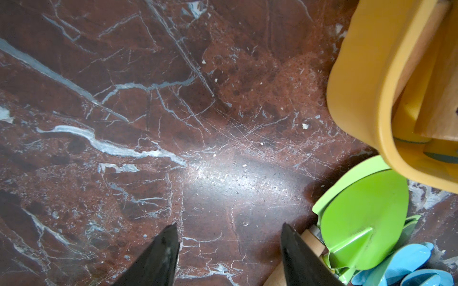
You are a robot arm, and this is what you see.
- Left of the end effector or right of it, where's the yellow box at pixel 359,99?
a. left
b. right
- b.
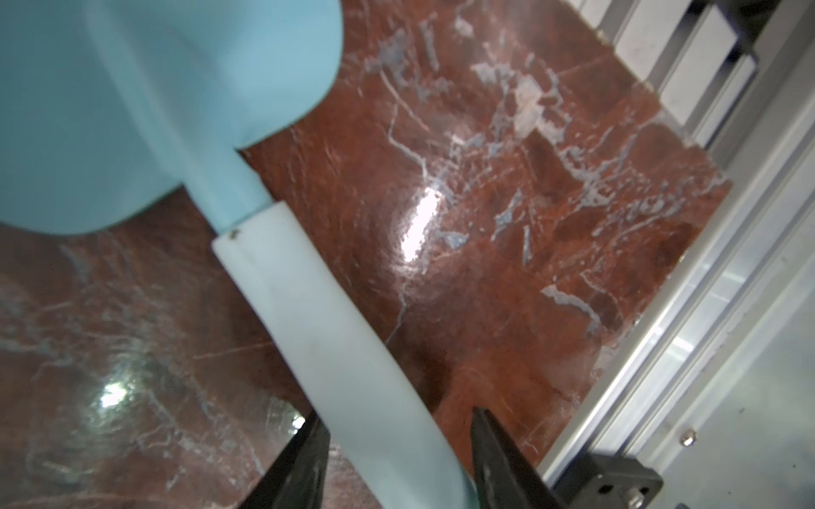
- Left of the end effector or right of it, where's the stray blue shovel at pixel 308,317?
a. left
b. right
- a.
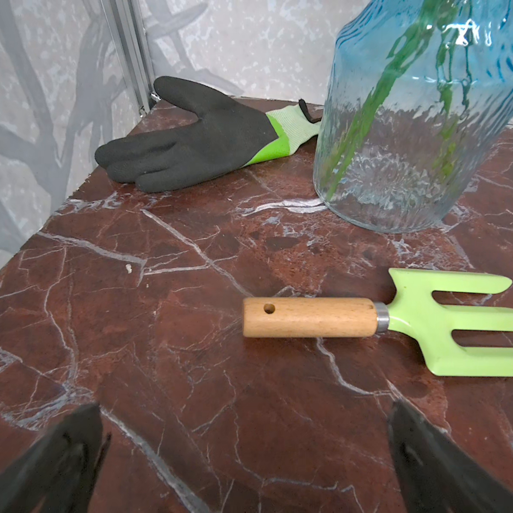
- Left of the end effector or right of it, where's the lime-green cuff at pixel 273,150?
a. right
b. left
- a.
